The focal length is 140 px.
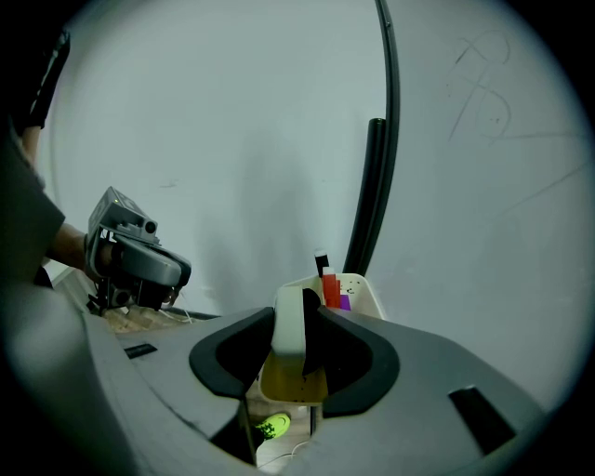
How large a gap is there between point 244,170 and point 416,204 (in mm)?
582

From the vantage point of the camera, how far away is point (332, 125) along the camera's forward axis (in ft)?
1.480

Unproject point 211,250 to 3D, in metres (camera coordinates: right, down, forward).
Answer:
(-0.448, 0.069, 0.659)

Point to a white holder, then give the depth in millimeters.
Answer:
[362, 292], 150 millimeters

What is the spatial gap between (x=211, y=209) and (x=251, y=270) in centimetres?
36.3

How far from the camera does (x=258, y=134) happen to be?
0.458 m

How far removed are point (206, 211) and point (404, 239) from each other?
70.5 cm

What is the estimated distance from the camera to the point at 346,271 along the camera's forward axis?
186mm

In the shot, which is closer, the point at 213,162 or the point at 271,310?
the point at 271,310

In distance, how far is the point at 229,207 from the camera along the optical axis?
57.3 cm

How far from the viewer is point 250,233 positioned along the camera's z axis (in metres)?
0.629

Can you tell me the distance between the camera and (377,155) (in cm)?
11.4

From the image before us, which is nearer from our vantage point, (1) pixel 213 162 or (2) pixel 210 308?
(1) pixel 213 162

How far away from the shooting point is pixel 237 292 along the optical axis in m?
0.784

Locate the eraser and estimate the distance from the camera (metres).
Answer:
[290, 327], 0.087 metres

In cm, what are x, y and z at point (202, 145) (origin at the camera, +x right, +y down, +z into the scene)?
(-39.8, -38.2, 45.4)

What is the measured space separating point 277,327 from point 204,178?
0.658 m

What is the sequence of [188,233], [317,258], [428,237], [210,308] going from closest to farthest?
[428,237] → [317,258] → [188,233] → [210,308]

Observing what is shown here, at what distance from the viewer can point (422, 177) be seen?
0.232ft
